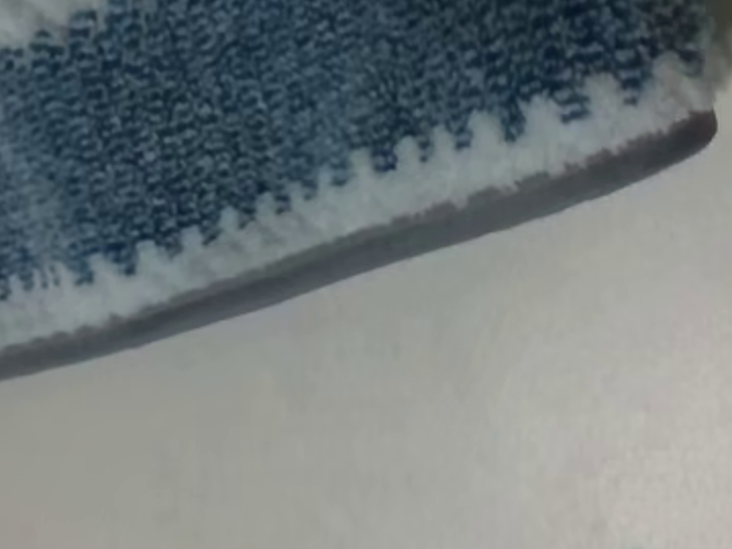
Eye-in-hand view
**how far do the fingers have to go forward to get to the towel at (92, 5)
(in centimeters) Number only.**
11

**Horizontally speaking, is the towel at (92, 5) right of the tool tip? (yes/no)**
No

